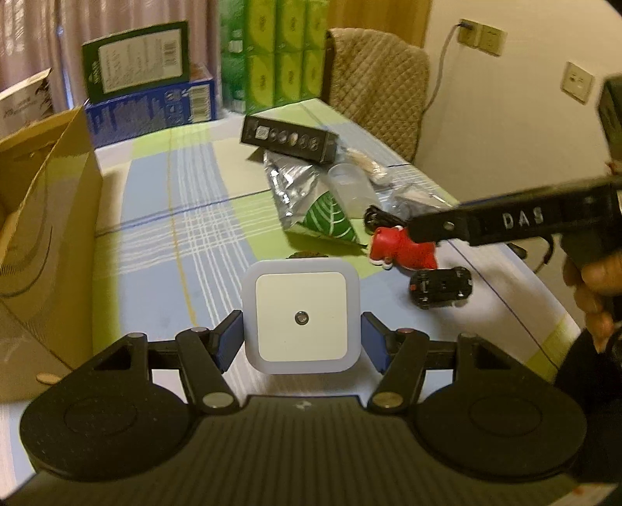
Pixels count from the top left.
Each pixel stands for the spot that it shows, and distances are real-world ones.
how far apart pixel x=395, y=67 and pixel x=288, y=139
Approximately 643 millimeters.
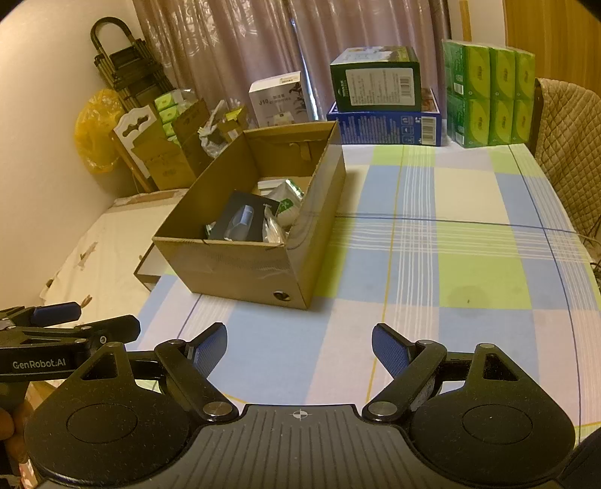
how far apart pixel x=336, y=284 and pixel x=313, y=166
Approximately 296 millimeters.
